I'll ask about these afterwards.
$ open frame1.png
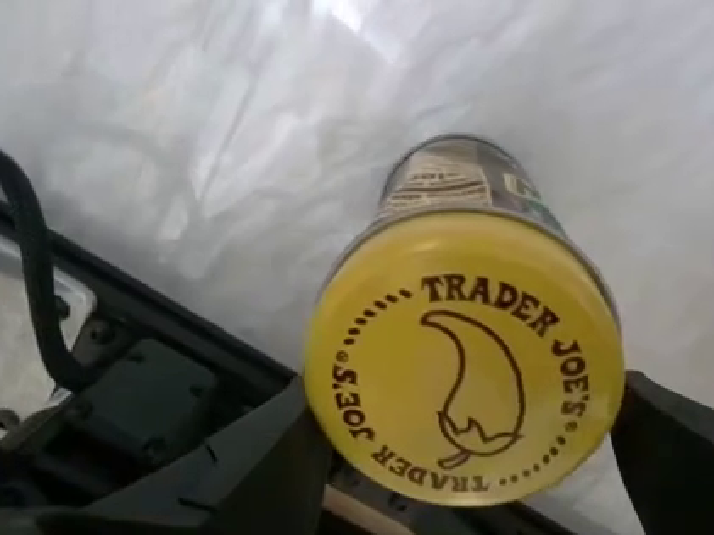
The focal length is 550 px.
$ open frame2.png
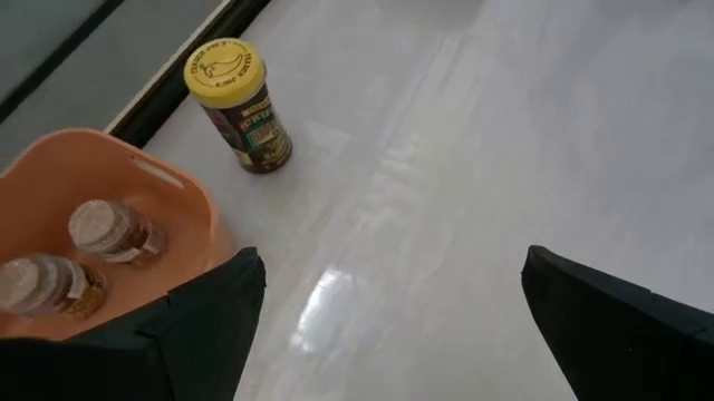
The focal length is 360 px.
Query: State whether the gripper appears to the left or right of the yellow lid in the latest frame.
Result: Right
